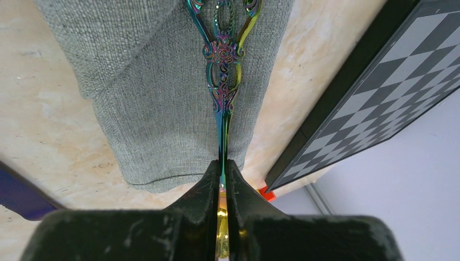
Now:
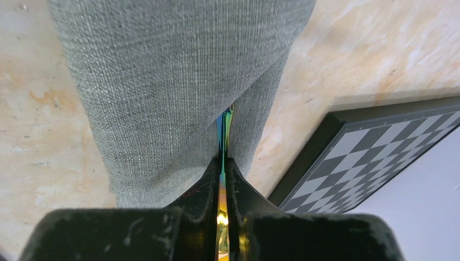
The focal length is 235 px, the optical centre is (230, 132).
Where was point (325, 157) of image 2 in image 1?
[382, 59]
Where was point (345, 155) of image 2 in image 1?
[404, 58]
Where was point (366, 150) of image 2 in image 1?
[430, 53]
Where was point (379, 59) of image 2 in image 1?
out of view
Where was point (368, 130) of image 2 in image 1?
[445, 15]
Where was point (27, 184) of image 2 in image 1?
[25, 87]
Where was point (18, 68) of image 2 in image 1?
out of view
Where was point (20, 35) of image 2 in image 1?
out of view
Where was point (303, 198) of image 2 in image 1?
[344, 119]
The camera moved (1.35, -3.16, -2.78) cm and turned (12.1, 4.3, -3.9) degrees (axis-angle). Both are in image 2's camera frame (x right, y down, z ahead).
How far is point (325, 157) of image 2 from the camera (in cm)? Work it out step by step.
In image 1: (382, 59)
Lens distortion: small
With the camera's turn undone = (382, 59) rotated by (-12.1, -4.3, 3.9) degrees = (356, 122)
Disparity in y = 122 - 157 = -35 px
Pixels from centre = 122 - 132 = -10 px
Depth = (focal length * move down - pixels from centre * move ahead) / disparity = (235 * (-3.16) - (-10) * (-2.78)) / (-35) = (-742.6 - 27.8) / (-35) = -770.4 / (-35) = 22.0 cm
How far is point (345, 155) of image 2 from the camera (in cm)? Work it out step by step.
In image 1: (404, 58)
Lens distortion: small
With the camera's turn undone = (404, 58) rotated by (-12.1, -4.3, 3.9) degrees = (375, 122)
Disparity in y = 122 - 155 = -33 px
Pixels from centre = 122 - 132 = -10 px
Depth = (focal length * move down - pixels from centre * move ahead) / disparity = (235 * (-3.16) - (-10) * (-2.78)) / (-33) = (-742.6 - 27.8) / (-33) = -770.4 / (-33) = 23.3 cm
